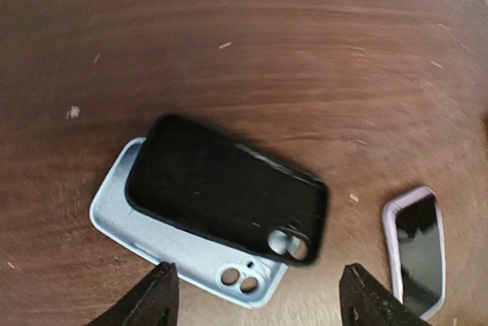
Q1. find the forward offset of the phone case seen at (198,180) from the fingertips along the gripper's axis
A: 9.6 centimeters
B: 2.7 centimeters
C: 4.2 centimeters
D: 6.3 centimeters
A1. A

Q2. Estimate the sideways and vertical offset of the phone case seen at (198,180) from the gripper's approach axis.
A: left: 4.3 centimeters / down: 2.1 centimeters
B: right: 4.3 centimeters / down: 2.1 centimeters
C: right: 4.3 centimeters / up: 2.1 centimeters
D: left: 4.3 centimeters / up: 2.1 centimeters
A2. A

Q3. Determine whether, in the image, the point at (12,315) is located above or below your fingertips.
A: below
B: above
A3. A

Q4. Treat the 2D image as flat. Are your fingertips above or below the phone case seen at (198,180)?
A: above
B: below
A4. B

